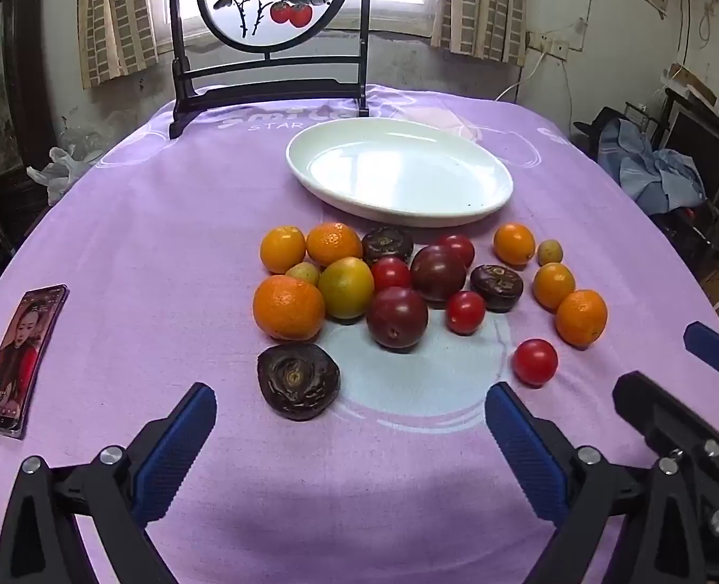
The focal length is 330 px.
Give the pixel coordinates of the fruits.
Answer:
(387, 285)

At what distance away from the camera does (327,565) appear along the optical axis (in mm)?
121

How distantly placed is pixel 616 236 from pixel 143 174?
632mm

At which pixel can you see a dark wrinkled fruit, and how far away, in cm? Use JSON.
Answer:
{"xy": [298, 381], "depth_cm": 17.2}

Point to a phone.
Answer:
(23, 360)

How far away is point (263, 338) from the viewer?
0.21 meters

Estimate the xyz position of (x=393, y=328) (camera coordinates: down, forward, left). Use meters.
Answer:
(0.022, 0.196, -0.020)

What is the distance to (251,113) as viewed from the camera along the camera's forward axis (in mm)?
517

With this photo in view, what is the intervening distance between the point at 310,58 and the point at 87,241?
1.508ft

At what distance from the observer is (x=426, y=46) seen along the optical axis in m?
0.92

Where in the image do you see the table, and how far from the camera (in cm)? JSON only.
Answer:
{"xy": [151, 242], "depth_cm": 27.2}

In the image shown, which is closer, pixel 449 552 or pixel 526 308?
pixel 449 552

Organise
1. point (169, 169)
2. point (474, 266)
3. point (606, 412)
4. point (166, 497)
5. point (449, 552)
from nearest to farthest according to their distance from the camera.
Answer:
point (166, 497)
point (449, 552)
point (606, 412)
point (474, 266)
point (169, 169)

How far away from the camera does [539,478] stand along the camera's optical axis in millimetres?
67

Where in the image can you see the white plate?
[494,205]

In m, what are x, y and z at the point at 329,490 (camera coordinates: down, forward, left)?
(0.104, 0.149, 0.015)

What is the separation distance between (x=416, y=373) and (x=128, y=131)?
1.48 m

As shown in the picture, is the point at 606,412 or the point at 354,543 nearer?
the point at 354,543

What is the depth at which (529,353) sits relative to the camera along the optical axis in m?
0.19

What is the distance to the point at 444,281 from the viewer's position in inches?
8.78

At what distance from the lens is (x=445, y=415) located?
0.593ft

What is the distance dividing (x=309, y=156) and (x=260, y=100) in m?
0.28
